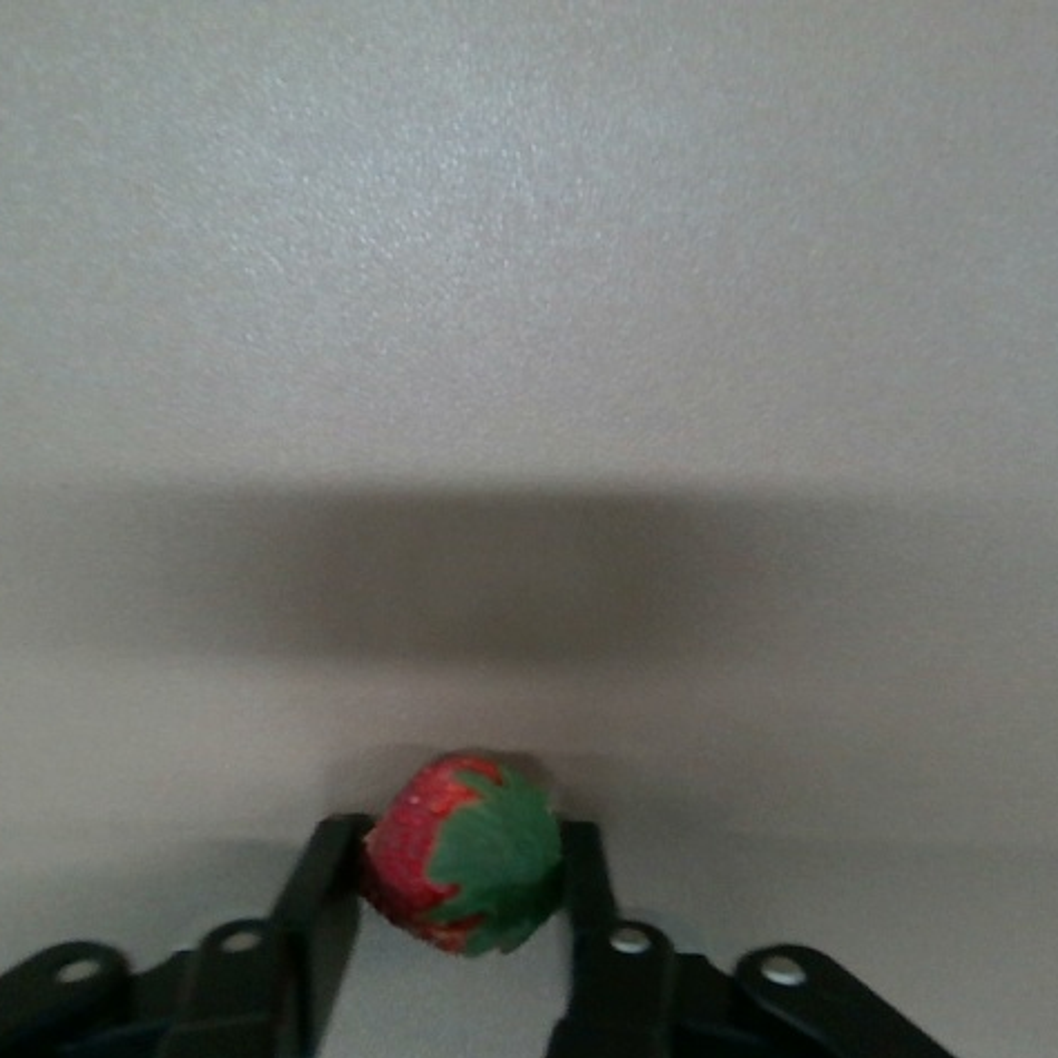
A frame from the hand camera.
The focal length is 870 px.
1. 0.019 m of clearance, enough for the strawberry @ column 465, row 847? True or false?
false
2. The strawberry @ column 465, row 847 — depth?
around 0.137 m
